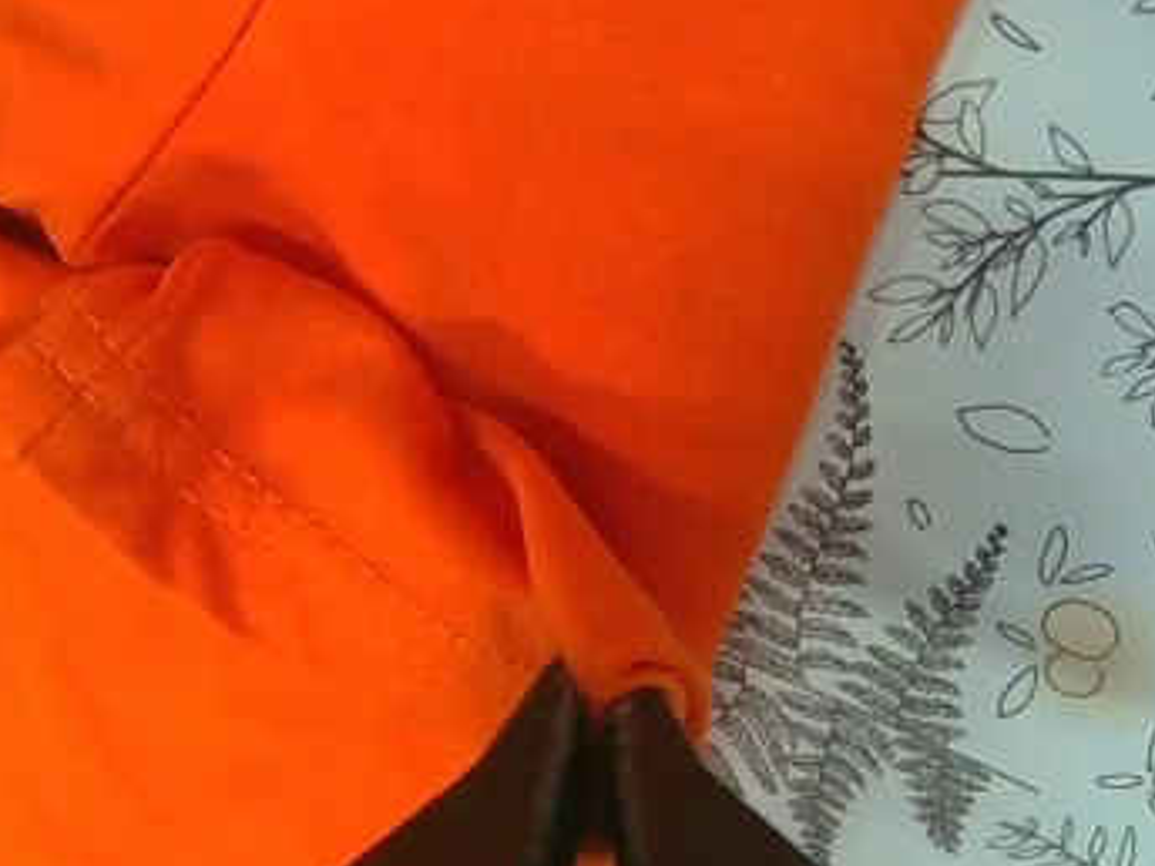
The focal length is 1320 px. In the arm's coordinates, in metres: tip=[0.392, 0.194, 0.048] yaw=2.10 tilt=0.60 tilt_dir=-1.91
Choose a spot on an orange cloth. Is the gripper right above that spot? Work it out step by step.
Orange cloth: pixel (428, 68)
Where the gripper would land: (672, 597)
Offset right in the picture ≈ -0.026 m
Offset up in the picture ≈ 0.064 m
Picture right, in the arm's axes = (cos(yaw), sin(yaw)) = (cos(2.10), sin(2.10)) = (-0.505, 0.863)
Picture up, in the arm's axes = (-sin(yaw), cos(yaw)) = (-0.863, -0.505)
Move = offset right * picture right + offset up * picture up = -0.026 * (-0.505, 0.863) + 0.064 * (-0.863, -0.505) = (-0.042, -0.055) m
Target = tip + move = (0.392, 0.194) + (-0.042, -0.055) = (0.350, 0.139) m
Length of the move = sqrt((-0.042)^2 + (-0.055)^2) = 0.069 m
Lined up (within 0.02 m)? 0.069 >= 0.02, so no
